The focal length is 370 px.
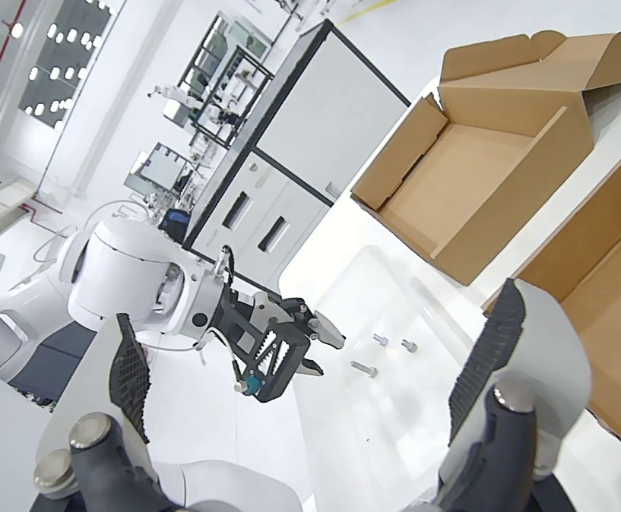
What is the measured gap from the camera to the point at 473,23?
7.893 feet

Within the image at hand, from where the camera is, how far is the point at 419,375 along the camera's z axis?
422 mm

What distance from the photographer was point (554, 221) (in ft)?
1.269

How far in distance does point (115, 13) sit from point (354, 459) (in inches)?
241.09

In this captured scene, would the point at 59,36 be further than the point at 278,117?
Yes

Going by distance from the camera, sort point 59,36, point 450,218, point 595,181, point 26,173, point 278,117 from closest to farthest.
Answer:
point 595,181
point 450,218
point 278,117
point 59,36
point 26,173

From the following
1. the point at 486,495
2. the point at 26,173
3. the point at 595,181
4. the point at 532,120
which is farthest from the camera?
the point at 26,173

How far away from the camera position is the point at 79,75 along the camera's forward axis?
201.41 inches

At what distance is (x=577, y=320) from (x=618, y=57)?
279mm

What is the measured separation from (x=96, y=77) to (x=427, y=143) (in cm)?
579.4

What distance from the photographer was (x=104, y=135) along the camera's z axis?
5.344 m

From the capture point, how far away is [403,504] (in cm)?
34.7

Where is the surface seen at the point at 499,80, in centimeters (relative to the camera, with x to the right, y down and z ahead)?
(27.0, -25.4, 53.1)

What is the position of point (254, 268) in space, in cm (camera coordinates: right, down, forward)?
(-20.3, 4.7, 124.8)

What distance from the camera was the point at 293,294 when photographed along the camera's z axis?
2.858 feet

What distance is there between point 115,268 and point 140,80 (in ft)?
19.014

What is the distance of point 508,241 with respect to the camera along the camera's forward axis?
423mm

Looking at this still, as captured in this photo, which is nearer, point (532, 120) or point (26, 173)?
point (532, 120)

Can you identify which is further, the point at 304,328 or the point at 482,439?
the point at 304,328

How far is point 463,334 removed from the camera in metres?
0.405

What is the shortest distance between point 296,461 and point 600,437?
4.944ft

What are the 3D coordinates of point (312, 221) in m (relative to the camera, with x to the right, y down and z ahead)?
(-0.005, -0.109, 1.221)

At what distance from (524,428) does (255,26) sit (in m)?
6.022
